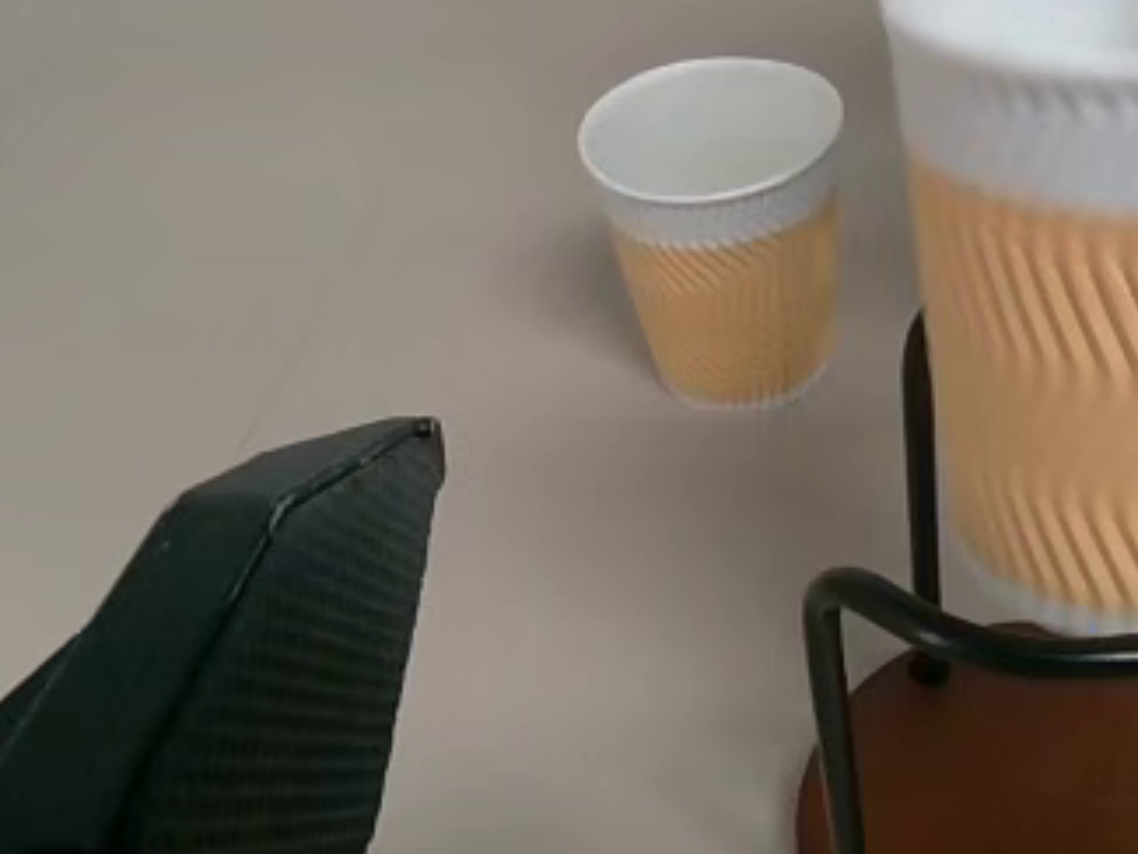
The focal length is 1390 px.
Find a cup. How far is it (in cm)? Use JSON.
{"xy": [709, 159], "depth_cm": 38.7}
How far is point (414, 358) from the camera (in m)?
0.428
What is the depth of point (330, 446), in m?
0.093
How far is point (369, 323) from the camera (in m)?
0.441
